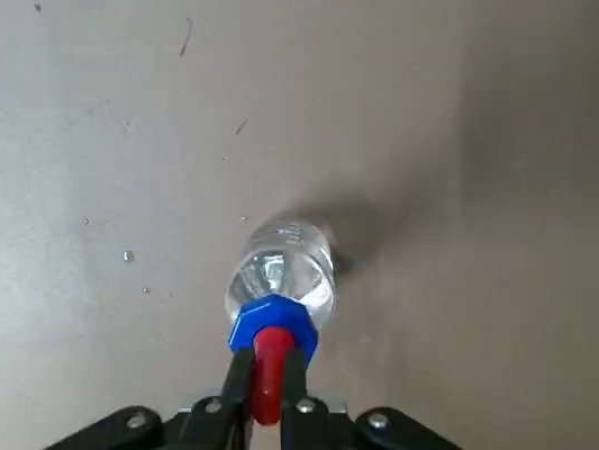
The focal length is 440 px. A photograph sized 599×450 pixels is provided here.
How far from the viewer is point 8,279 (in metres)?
0.288

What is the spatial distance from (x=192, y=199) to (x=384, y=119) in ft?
0.416

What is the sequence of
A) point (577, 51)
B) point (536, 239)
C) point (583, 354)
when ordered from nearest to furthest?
point (577, 51) < point (536, 239) < point (583, 354)

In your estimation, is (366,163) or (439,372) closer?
(366,163)

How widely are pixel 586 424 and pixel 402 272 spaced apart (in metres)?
0.180

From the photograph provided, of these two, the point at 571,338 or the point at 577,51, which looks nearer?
the point at 577,51

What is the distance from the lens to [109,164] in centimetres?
26.6

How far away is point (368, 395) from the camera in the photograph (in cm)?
30.8

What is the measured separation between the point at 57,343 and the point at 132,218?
0.109 m

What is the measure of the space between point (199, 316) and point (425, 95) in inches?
7.91

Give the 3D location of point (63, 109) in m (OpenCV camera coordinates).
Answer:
(-0.142, -0.069, 0.257)

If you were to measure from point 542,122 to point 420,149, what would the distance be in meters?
0.073

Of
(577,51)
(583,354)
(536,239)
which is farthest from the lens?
(583,354)

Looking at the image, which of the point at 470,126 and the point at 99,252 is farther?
the point at 99,252

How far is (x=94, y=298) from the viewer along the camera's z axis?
0.954ft

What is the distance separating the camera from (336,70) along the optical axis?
0.250 metres

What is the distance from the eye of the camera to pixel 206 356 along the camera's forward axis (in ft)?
0.989

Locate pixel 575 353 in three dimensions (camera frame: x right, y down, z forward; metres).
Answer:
(0.189, 0.088, 0.297)

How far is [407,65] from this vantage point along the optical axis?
24.8cm

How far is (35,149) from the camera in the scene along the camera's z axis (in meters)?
0.264

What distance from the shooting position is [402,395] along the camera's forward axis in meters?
0.308

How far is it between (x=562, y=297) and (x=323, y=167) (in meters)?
0.180

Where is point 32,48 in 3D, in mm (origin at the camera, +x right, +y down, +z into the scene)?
(-156, -102, 248)
